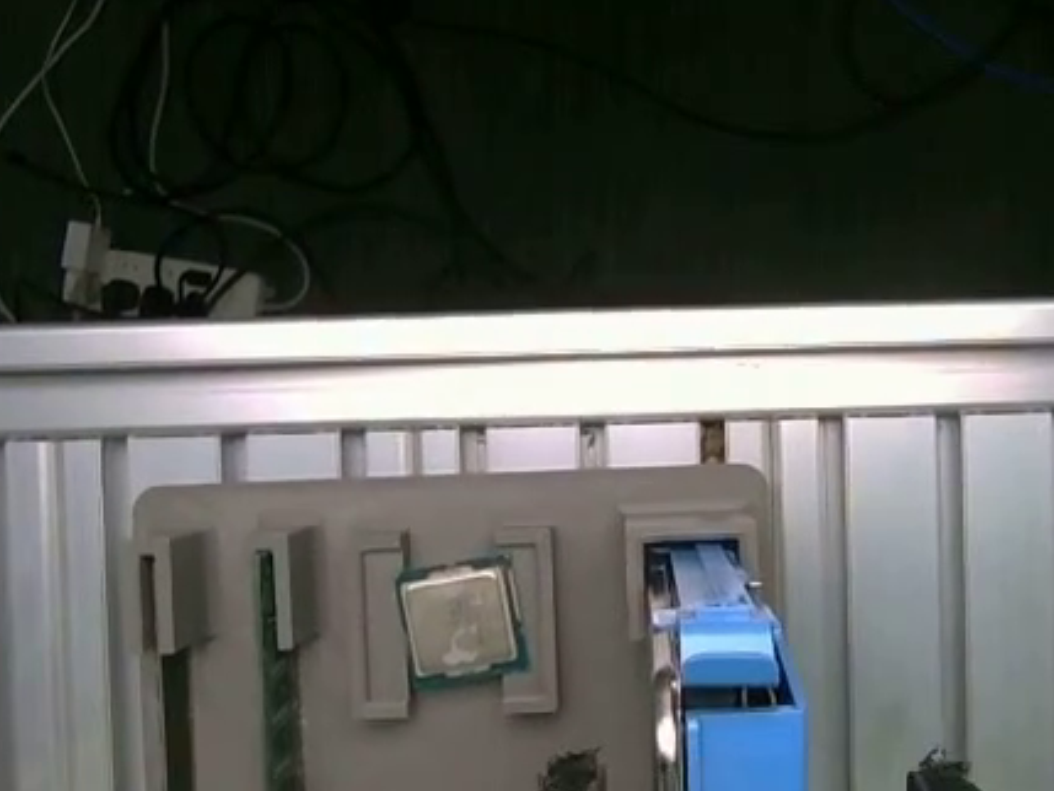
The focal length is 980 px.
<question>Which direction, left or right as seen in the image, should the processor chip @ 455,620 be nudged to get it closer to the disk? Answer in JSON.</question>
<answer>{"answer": "right"}</answer>
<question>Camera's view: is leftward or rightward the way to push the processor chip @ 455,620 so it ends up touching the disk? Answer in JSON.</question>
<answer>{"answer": "rightward"}</answer>
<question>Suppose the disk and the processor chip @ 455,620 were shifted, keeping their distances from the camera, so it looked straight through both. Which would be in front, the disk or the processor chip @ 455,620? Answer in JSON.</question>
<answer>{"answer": "the disk"}</answer>
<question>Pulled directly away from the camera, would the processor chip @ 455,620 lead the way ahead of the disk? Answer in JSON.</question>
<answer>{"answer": "yes"}</answer>
